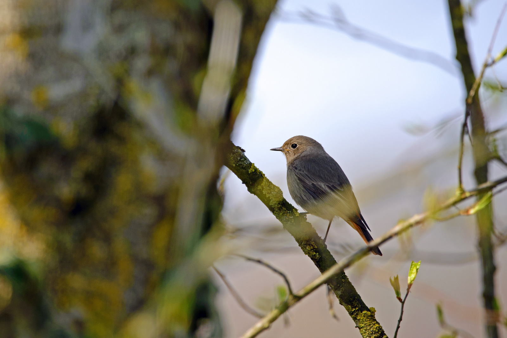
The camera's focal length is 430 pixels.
Operator: Measure the small perched bird at [321, 185] to pixel [155, 174], straight line.
Robot: 19.2 cm.
Operator: how far apart pixel [3, 145] and pixel [88, 27]
Robot: 7.1 cm.
Operator: Which is farther from the spot the photo was taken from, the small perched bird at [321, 185] or pixel [88, 27]?
Robot: The small perched bird at [321, 185].
